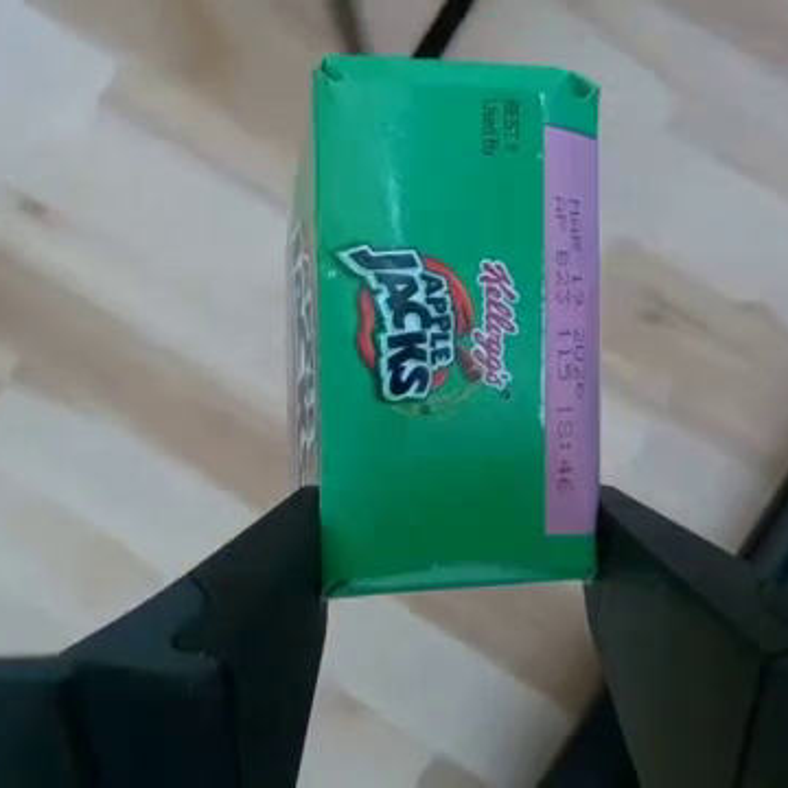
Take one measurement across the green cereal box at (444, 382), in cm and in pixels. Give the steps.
True size: about 6.6 cm
Edges: (444, 62), (444, 585)
Size in pixels = 585 - 62 = 523 px
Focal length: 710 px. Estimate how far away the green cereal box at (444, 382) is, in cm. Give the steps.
Depth = focal length * true size / size in pixels = 710 * 6.6 / 523 = 9.0 cm
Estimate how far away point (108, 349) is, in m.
0.299
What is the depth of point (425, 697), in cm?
29.0
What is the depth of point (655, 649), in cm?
7.7
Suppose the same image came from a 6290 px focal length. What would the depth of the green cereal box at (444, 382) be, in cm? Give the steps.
Depth = focal length * true size / size in pixels = 6290 * 6.6 / 523 = 79.4 cm
